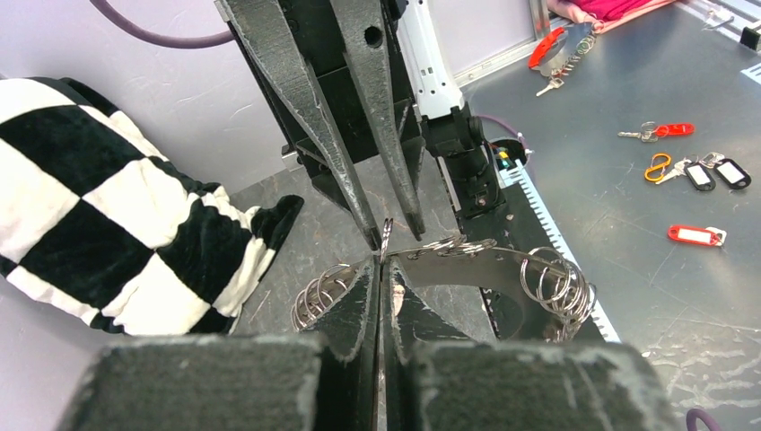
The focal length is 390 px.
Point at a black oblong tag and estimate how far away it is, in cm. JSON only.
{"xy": [695, 171], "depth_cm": 50.6}
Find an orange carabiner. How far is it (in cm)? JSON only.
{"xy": [656, 166], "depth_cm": 53.6}
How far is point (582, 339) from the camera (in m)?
0.45
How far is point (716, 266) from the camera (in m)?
0.44
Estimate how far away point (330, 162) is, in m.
0.15
